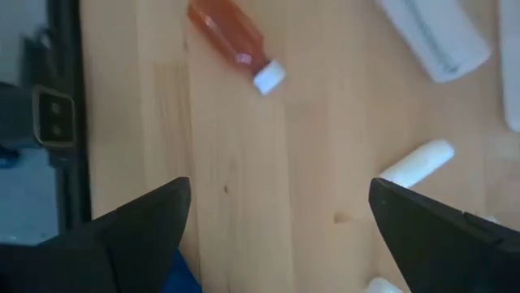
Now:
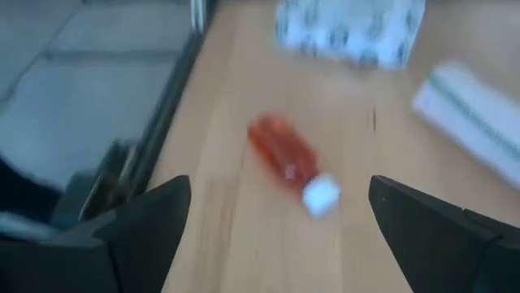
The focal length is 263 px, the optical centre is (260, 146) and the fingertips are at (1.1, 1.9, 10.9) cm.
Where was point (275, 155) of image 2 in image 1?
[223, 41]
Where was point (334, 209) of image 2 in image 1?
[280, 88]
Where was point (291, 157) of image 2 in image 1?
[240, 45]
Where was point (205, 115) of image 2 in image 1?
out of view
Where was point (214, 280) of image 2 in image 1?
[186, 158]
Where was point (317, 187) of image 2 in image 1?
[266, 72]
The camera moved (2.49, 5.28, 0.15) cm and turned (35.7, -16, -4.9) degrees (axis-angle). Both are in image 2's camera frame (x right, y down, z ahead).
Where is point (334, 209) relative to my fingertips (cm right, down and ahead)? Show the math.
In image 1: (280, 88)
Lens distortion: small
Without the rotation = (280, 88) rotated by (-35.7, 16, 4.9) degrees = (362, 268)
Shift in y = 268 − 209 = 59 px
Pixels from centre = 268 − 146 = 122 px
Depth = (focal length × move down − pixels from centre × move ahead) / shift = (263 × 5.28 − 122 × 0.15) / 59 = (1388.64 − 18.3) / 59 = 1370.34 / 59 = 23.2 cm
Right of the camera = (x − centre x) × depth / focal length = (334 − 260) × 23.2 / 263 = 6.5 cm
Down from the camera = (y − centre y) × depth / focal length = (209 − 146) × 23.2 / 263 = 5.6 cm
From the fingertips = (right, down, depth) − fingertips = (6.5, 5.6, 23.2) − (1.1, 1.9, 10.9) = (5.4, 3.7, 12.3) cm
If I closed now, would that point be between the fingertips? no
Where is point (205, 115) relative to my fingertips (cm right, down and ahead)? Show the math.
In image 1: out of view, so can't triangulate
Estimated depth ≈ 32.0 cm
Right of the camera = (x − centre x) × depth / focal length = (205 − 260) × 32.0 / 263 = -6.7 cm
Down from the camera = (y − centre y) × depth / focal length = (115 − 146) × 32.0 / 263 = -3.8 cm
From the fingertips = (right, down, depth) − fingertips = (-6.7, -3.8, 32.0) − (1.1, 1.9, 10.9) = (-7.8, -5.7, 21.1) cm
If I closed now, would that point be between the fingertips? no
